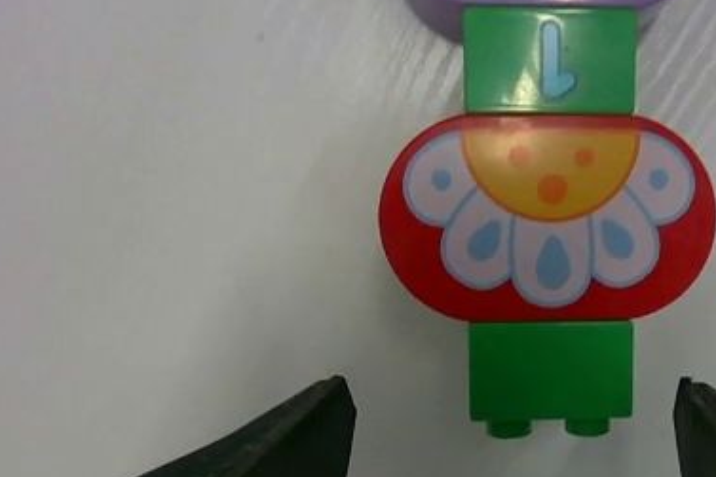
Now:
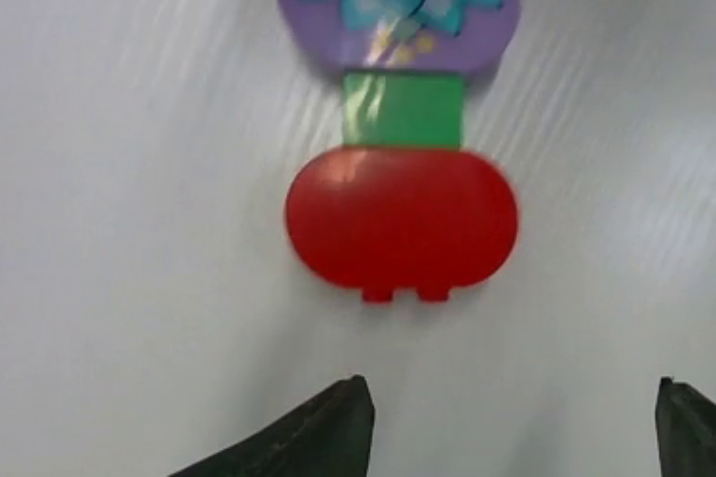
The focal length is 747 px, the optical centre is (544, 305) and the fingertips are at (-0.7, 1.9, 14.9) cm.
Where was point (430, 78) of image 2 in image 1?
[589, 14]
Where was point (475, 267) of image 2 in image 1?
[648, 292]
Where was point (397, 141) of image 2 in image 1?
[540, 105]
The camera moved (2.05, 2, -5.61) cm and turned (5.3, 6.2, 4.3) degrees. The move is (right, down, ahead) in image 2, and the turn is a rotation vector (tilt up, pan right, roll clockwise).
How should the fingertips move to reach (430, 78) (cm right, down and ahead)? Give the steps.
Match in image 1: (589, 14)
Lens distortion: small
Corrected for the turn = (589, 14) rotated by (-5.3, -6.2, -4.3) degrees = (489, 91)
Parallax in x = 489 - 430 = 59 px
Pixels from centre = 489 - 544 = -55 px
Depth = (focal length * move right - pixels from centre * move ahead) / parallax = (747 * 2.05 - (-55) * (-5.61)) / 59 = (1531.35 - 308.55) / 59 = 1222.8 / 59 = 20.7 cm
Right of the camera = (x - centre x) * depth / focal length = (430 - 544) * 20.7 / 747 = -3.2 cm
Down from the camera = (y - centre y) * depth / focal length = (78 - 305) * 20.7 / 747 = -6.3 cm
From the fingertips = (right, down, depth) - fingertips = (-3.2, -6.3, 20.7) - (-0.7, 1.9, 14.9) = (-2.5, -8.2, 5.8) cm
Would the fingertips close on that exact spot? no
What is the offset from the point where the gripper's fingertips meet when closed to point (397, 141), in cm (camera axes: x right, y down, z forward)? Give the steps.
Match in image 1: (540, 105)
Lens distortion: small
Corrected for the turn = (540, 105) rotated by (-5.3, -6.2, -4.3) degrees = (447, 180)
Parallax in x = 447 - 397 = 50 px
Pixels from centre = 447 - 544 = -97 px
Depth = (focal length * move right - pixels from centre * move ahead) / parallax = (747 * 2.05 - (-97) * (-5.61)) / 50 = (1531.35 - 544.17) / 50 = 987.18 / 50 = 19.7 cm
Right of the camera = (x - centre x) * depth / focal length = (397 - 544) * 19.7 / 747 = -3.9 cm
Down from the camera = (y - centre y) * depth / focal length = (141 - 305) * 19.7 / 747 = -4.3 cm
From the fingertips = (right, down, depth) - fingertips = (-3.9, -4.3, 19.7) - (-0.7, 1.9, 14.9) = (-3.2, -6.2, 4.8) cm
Would the fingertips close on that exact spot? no
